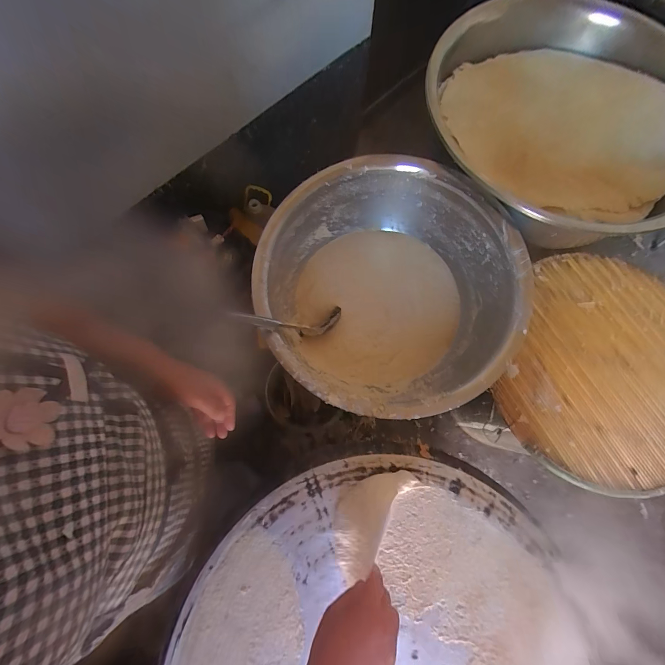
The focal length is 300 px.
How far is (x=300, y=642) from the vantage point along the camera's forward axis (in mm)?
416

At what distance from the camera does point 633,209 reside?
2.199 feet

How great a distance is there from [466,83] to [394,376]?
734 mm

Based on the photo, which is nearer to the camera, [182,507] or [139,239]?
[182,507]

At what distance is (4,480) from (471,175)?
779 mm

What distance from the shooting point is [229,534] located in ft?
1.526

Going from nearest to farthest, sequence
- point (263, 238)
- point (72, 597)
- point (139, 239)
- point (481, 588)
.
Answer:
point (72, 597) → point (481, 588) → point (263, 238) → point (139, 239)

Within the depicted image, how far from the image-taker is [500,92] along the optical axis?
2.418 ft

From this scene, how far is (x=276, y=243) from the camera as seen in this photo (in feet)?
2.147

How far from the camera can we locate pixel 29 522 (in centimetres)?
18.2

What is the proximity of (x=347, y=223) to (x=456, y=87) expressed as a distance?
40.8cm

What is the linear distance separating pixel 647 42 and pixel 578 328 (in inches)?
26.71

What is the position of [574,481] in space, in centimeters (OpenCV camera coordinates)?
(54.3, 33.3, 66.0)

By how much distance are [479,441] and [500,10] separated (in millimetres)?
1274

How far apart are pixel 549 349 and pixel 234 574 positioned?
2.646ft

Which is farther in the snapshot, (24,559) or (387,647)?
(387,647)

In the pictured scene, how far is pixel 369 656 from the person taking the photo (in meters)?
0.283

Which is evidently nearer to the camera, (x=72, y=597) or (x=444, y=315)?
(x=72, y=597)

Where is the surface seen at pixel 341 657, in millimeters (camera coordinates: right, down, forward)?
(9, 313, 286)

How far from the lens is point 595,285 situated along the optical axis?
77.6 centimetres

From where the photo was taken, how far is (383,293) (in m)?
0.812

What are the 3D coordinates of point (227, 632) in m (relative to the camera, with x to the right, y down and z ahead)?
(-0.148, 0.425, 0.425)

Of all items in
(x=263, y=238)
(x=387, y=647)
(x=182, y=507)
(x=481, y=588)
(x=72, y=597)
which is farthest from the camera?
(x=263, y=238)
